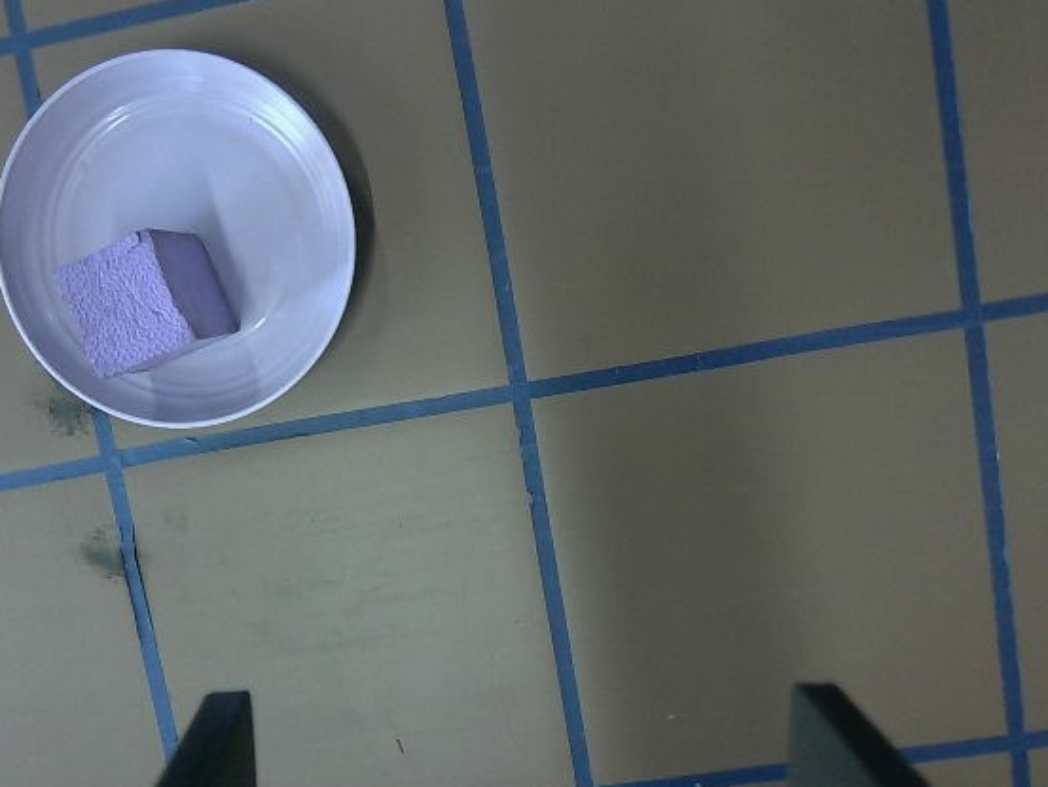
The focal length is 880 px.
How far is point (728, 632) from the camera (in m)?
0.49
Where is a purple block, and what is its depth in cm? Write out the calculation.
Pixel: (144, 296)
Endpoints: (81, 327), (213, 269)
Size in the image = √((213 − 81)² + (327 − 269)²) = 144 px
Actual size ≈ 7.4 cm
Distance from the camera = focal length × actual size ÷ size in the image = 880 × 7.4 ÷ 144 = 45.2 cm
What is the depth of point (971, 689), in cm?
48.0
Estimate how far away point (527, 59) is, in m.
0.46
